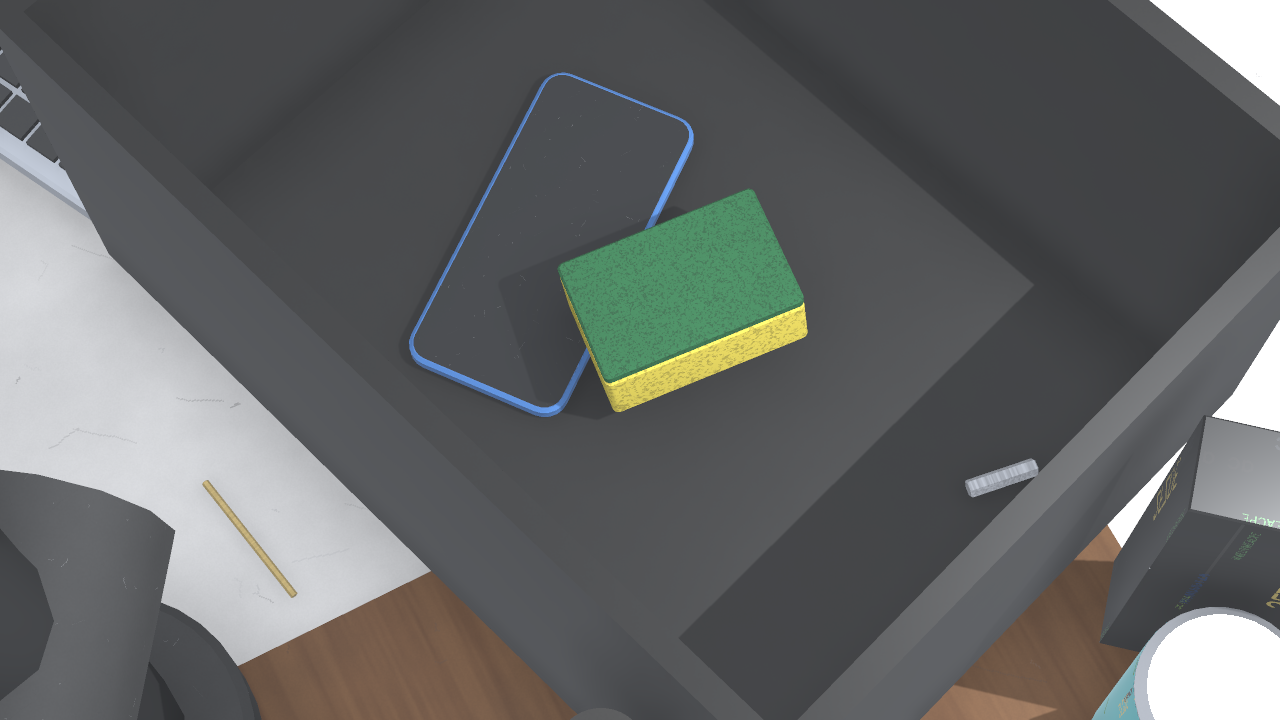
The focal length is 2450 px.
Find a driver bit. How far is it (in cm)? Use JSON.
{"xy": [1001, 477], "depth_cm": 104.3}
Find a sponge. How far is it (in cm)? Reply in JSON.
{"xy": [684, 299], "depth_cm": 102.5}
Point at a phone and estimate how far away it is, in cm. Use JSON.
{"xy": [537, 222], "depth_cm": 108.6}
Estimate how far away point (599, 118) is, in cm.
110.5
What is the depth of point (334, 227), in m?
1.095
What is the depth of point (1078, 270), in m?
1.069
